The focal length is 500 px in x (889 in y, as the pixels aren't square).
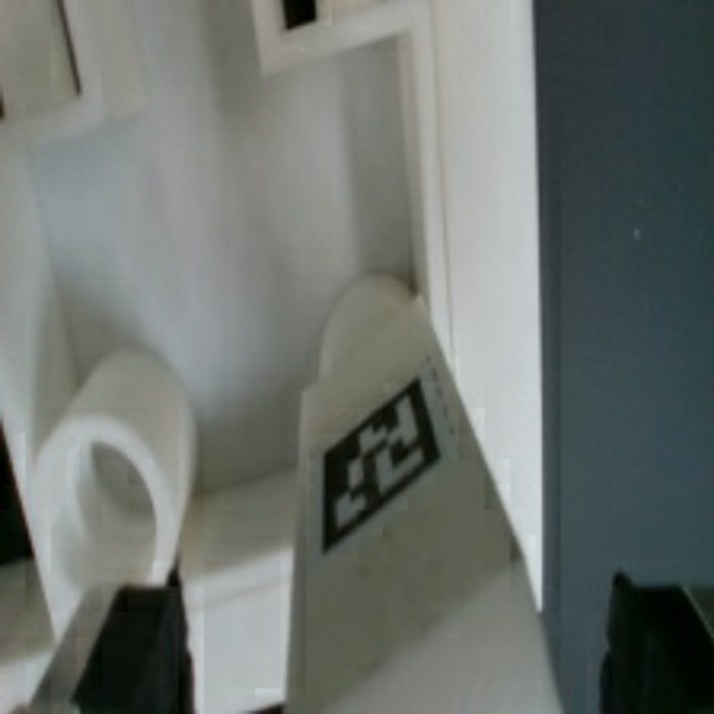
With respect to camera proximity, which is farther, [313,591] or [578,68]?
[578,68]

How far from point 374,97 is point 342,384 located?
0.158 feet

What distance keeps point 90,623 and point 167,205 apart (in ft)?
0.250

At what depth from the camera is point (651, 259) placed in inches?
5.88

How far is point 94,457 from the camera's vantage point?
142mm

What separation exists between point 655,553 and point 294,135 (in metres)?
0.140

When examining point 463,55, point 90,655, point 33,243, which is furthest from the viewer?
point 33,243

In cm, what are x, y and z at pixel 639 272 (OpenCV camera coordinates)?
(8.2, -1.3, 15.0)

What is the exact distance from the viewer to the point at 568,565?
167 mm

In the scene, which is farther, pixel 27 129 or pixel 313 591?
pixel 27 129

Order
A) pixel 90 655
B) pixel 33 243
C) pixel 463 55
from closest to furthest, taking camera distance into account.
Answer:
pixel 90 655 → pixel 463 55 → pixel 33 243

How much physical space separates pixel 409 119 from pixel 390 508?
65 mm

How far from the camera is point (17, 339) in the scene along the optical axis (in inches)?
4.72

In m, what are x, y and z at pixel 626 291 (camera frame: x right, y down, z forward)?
(0.079, -0.010, 0.150)

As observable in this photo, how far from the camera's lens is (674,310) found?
0.153 metres

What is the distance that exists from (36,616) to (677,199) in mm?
190

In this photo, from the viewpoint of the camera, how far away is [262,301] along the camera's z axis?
0.141m

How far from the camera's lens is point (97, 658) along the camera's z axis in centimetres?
6.8

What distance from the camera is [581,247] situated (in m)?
0.147

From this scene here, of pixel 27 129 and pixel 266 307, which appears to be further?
pixel 266 307

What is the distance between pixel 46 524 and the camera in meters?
0.121

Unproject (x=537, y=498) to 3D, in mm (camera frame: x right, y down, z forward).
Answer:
(44, 21, 127)
